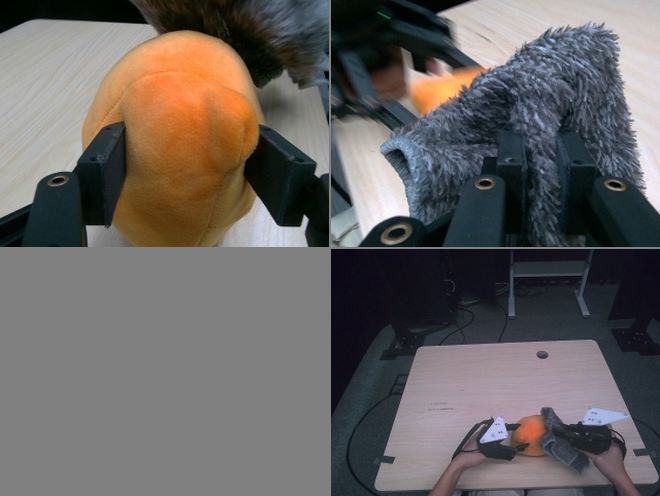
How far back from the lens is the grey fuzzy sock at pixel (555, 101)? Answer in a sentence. The grey fuzzy sock at pixel (555, 101) sits 89 millimeters from the camera.
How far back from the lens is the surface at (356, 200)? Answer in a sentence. The surface at (356, 200) sits 248 millimeters from the camera.
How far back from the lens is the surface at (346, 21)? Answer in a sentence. The surface at (346, 21) sits 190 millimeters from the camera.
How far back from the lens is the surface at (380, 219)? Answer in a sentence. The surface at (380, 219) sits 229 millimeters from the camera.
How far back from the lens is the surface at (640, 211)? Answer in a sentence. The surface at (640, 211) sits 56 millimeters from the camera.
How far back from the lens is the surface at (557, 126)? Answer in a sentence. The surface at (557, 126) sits 90 millimeters from the camera.
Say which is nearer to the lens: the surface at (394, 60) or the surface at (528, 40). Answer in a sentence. Between the surface at (394, 60) and the surface at (528, 40), the one closer to the camera is the surface at (394, 60).
